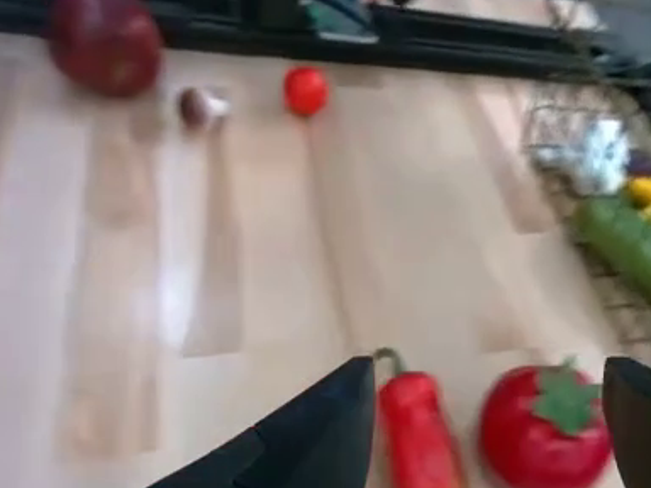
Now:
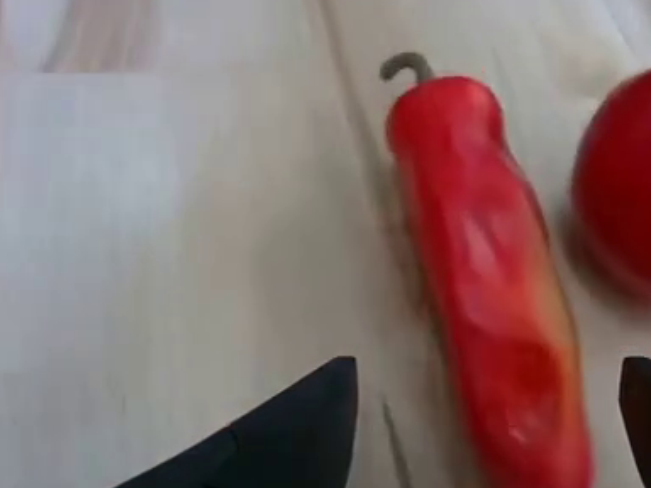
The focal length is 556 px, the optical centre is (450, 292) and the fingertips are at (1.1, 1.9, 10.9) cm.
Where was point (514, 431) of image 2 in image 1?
out of view
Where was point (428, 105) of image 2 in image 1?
[399, 392]
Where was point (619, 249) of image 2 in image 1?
[498, 472]
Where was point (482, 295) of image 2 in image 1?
out of view
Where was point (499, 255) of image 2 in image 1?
[431, 483]
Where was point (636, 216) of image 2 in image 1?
[504, 457]
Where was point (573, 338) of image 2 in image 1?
out of view
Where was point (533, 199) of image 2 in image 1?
[452, 445]
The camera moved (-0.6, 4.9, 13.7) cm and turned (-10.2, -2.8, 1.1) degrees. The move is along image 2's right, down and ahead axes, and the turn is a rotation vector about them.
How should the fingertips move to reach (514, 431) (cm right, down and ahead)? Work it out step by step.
Match in image 1: out of view, so can't triangulate
Estimated depth ≈ 11.6 cm
Right of the camera = (x - centre x) · depth / focal length = (514 - 450) · 11.6 / 556 = 1.3 cm
Down from the camera = (y - centre y) · depth / focal length = (431 - 292) · 11.6 / 556 = 2.9 cm
Offset = (right, down, depth) - fingertips = (1.3, 2.9, 11.6) - (1.1, 1.9, 10.9) = (0.2, 1.0, 0.7) cm
Between the fingers? maybe
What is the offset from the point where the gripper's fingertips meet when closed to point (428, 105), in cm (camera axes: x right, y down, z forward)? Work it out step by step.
Match in image 1: (399, 392)
Lens distortion: small
Without the rotation = (399, 392) rotated by (10.2, 2.8, -1.1) degrees = (428, 292)
Disparity in y = 292 - 105 = 187 px
Pixels from centre = 292 - 292 = 0 px
Depth = (focal length · move down - pixels from centre · move ahead) / disparity = (556 · 4.9 - 0 · 13.7) / 187 = (2724.4 - 0) / 187 = 2724.4 / 187 = 14.6 cm
Right of the camera = (x - centre x) · depth / focal length = (428 - 450) · 14.6 / 556 = -0.6 cm
Down from the camera = (y - centre y) · depth / focal length = (105 - 292) · 14.6 / 556 = -4.9 cm
Offset = (right, down, depth) - fingertips = (-0.6, -4.9, 14.6) - (1.1, 1.9, 10.9) = (-1.7, -6.8, 3.7) cm
Between the fingers? no
